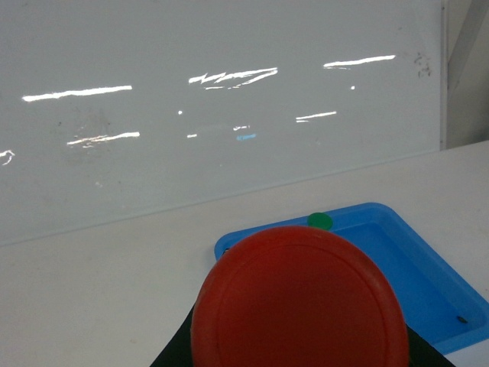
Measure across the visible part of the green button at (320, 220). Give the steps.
Physical span ~ 3.6 cm
Edges: (308, 217), (333, 223)
Span in the image = sqrt((333 - 308)**2 + (223 - 217)**2) = 26 px
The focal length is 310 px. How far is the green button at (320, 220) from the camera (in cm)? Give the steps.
Depth = focal length * physical span / span in the image = 310 * 3.6 / 26 = 42.9 cm
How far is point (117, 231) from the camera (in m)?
0.561
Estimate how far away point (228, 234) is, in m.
0.502
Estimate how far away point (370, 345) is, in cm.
6.2
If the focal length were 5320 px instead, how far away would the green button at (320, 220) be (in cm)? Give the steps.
Depth = focal length * physical span / span in the image = 5320 * 3.6 / 26 = 736.6 cm
